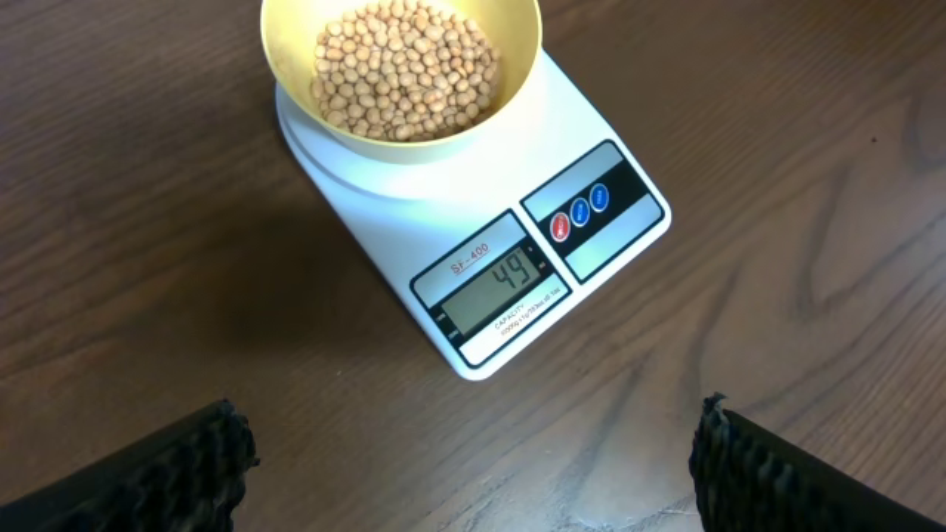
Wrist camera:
Between the white digital scale at [497, 229] and the yellow bowl at [504, 30], which lies closer to the gripper fingers? Answer: the white digital scale
